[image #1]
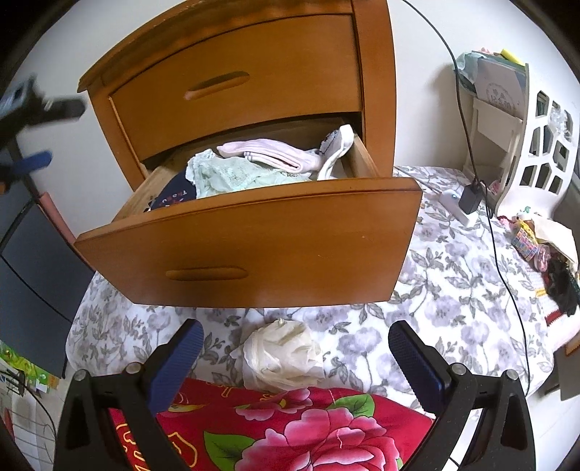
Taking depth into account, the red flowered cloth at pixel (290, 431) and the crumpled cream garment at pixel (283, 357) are 142mm apart.
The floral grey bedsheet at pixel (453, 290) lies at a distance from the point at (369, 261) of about 290mm.
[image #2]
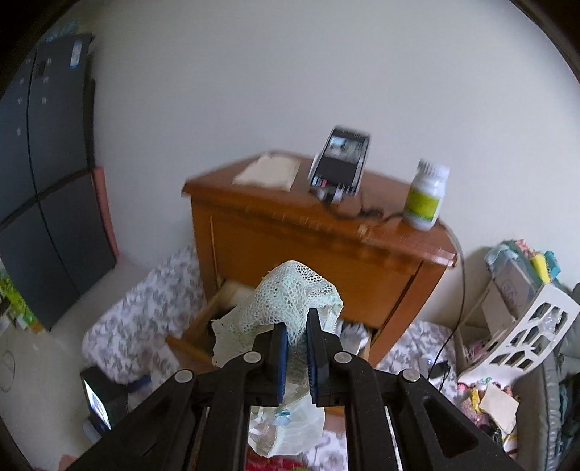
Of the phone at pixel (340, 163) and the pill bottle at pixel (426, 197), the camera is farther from the phone.
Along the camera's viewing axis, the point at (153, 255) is 1253mm out.
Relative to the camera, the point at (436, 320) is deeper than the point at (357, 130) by 222mm.
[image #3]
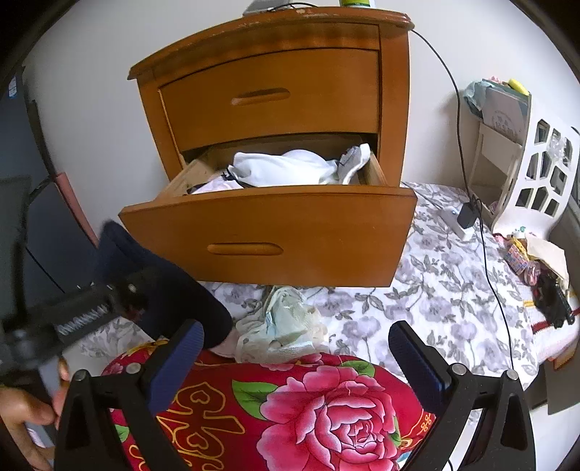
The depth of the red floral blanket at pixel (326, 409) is 158mm.
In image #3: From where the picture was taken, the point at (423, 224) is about 534mm away.
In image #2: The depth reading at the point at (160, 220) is 1058mm.
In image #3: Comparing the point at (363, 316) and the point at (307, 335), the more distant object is the point at (363, 316).
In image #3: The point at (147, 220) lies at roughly 248mm from the camera.
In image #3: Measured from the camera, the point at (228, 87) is 276mm away.
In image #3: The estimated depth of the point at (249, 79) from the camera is 266mm.
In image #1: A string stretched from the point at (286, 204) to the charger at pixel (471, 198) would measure 486mm.
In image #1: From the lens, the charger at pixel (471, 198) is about 379mm away.
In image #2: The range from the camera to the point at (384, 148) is 555mm.
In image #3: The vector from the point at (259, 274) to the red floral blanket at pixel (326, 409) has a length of 193mm.
